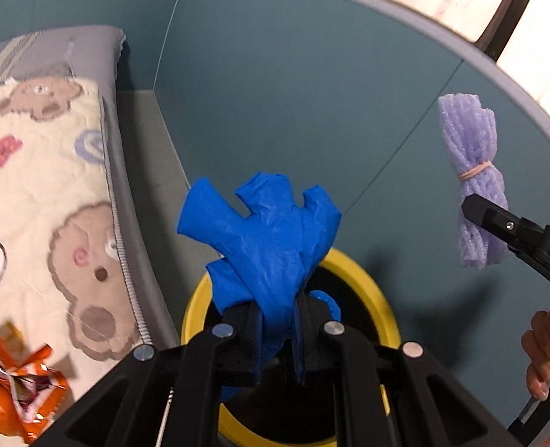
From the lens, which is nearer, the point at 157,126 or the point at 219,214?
the point at 219,214

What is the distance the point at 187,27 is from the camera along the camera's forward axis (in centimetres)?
86.9

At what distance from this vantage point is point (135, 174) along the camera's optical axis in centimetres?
95.0

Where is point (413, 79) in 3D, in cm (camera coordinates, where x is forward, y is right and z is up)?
(29.3, 20.6, 21.1)

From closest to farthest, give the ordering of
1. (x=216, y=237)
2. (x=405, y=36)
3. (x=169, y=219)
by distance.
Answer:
(x=216, y=237) < (x=405, y=36) < (x=169, y=219)

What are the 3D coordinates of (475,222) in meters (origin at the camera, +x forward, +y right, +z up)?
(0.131, 0.133, 0.000)

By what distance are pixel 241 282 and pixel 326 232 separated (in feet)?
0.140

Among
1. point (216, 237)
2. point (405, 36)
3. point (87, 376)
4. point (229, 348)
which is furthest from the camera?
point (405, 36)

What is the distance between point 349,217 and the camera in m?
0.445

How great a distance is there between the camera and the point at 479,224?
0.129 m

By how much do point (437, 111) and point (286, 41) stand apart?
14.67 inches

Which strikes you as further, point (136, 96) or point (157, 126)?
point (136, 96)

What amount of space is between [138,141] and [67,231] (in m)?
1.026

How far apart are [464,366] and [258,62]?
786 mm

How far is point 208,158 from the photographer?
2.785 feet

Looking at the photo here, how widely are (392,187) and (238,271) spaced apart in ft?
1.117

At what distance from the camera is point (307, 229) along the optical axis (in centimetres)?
10.6

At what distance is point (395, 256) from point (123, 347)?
0.397 metres

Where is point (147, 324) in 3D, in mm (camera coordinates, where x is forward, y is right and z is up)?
(240, -140, -111)

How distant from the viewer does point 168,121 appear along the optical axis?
3.854 ft

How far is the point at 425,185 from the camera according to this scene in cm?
32.2

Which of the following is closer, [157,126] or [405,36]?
[405,36]

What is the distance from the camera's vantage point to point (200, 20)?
2.514ft
